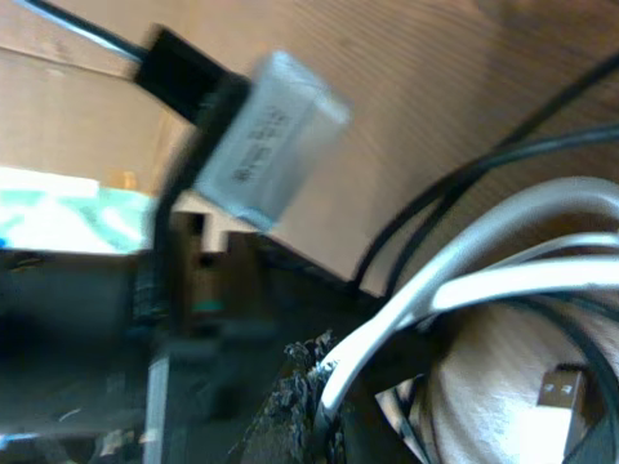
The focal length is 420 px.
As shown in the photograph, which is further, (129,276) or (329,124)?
(129,276)

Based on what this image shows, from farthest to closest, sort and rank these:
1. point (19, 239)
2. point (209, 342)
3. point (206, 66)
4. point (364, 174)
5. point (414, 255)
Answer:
point (19, 239) → point (364, 174) → point (414, 255) → point (206, 66) → point (209, 342)

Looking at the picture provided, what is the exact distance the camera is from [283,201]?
0.110 meters

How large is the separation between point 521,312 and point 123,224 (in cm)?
88.1

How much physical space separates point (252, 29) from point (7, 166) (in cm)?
57.1

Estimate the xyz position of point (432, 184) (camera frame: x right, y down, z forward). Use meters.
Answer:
(0.053, -0.020, 0.178)

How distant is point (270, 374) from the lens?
0.355 ft

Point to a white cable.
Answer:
(520,205)

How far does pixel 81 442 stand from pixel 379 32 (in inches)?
8.66

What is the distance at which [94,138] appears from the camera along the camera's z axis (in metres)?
0.736

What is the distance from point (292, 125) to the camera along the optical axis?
10.3 centimetres

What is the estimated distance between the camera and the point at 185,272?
12.8 cm

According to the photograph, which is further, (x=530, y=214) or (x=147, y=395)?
(x=530, y=214)

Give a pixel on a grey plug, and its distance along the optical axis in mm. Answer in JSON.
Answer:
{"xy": [268, 129], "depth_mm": 102}

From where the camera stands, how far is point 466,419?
0.503ft

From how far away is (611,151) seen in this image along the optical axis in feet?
0.392

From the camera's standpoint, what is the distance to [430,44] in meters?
0.188

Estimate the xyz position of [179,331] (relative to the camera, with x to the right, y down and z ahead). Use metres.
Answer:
(-0.032, 0.025, 0.104)

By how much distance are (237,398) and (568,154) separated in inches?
4.80
